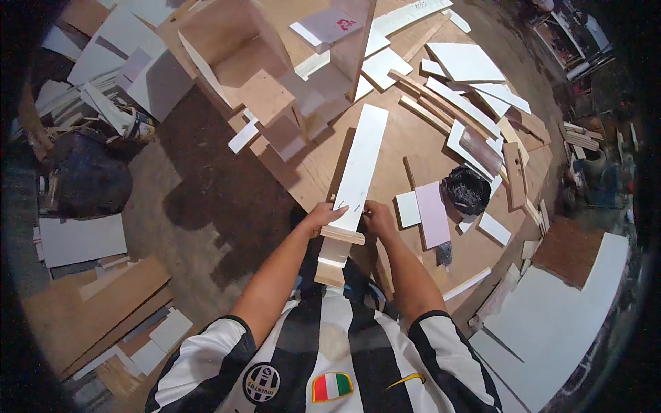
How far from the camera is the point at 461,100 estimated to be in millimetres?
654

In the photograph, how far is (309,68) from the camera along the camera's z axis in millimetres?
654

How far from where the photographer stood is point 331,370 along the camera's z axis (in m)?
0.235

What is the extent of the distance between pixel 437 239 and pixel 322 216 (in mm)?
428

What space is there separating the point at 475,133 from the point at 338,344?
834 mm

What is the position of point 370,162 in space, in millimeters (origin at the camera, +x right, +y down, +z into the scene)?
(124, -107, 604)

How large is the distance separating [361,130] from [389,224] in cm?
28.7

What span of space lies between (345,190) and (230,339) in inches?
18.72

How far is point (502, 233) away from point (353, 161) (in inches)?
27.71

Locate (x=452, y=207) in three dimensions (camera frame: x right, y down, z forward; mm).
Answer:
(449, 31, 669)

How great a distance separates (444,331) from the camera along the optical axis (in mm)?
274

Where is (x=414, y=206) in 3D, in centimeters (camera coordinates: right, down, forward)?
(29.4, 2.5, 67.8)

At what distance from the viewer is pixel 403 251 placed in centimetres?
49.1

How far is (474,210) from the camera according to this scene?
0.656 metres

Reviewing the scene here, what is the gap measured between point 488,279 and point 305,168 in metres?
1.897

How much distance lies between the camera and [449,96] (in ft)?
2.157

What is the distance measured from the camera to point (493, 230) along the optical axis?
0.653 meters

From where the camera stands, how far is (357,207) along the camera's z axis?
0.599 meters
